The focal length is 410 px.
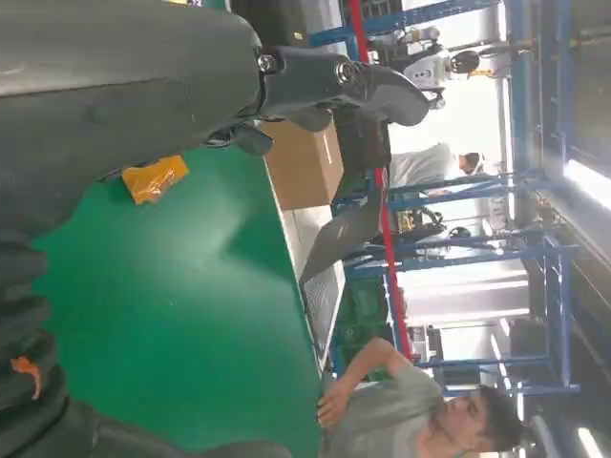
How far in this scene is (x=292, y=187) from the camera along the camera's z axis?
0.896m

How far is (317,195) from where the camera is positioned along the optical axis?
0.896 m

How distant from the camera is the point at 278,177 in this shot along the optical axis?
0.890 meters

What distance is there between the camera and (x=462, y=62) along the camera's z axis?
8.071 ft

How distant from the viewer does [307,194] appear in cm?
89.7

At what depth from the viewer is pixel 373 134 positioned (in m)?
1.685

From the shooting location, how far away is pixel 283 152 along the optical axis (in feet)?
2.853

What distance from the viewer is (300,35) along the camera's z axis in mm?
901
